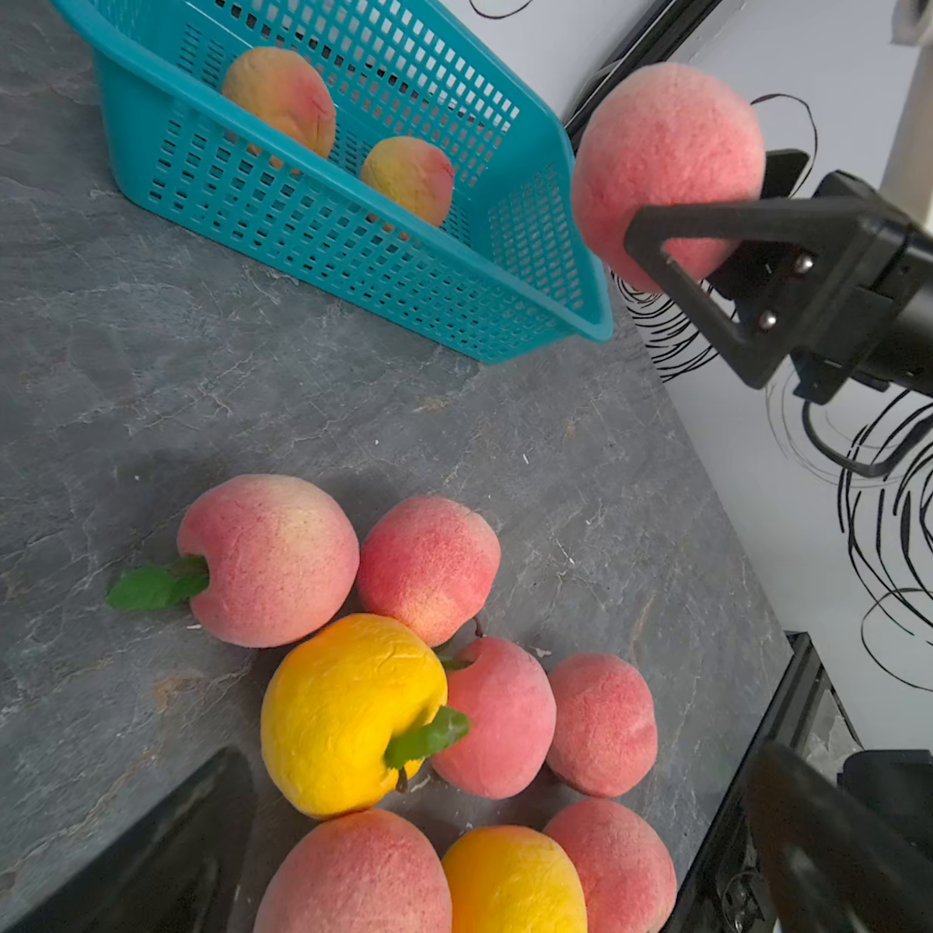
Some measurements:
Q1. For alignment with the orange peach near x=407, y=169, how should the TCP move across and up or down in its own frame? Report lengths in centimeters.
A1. Move the gripper 6.7 centimeters left and 10.1 centimeters up.

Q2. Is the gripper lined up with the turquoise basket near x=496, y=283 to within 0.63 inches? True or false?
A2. false

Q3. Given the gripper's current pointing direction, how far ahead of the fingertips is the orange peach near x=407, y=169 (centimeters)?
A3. 37.4 centimeters more.

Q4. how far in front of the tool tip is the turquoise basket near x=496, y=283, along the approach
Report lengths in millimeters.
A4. Looks like 285 millimeters.

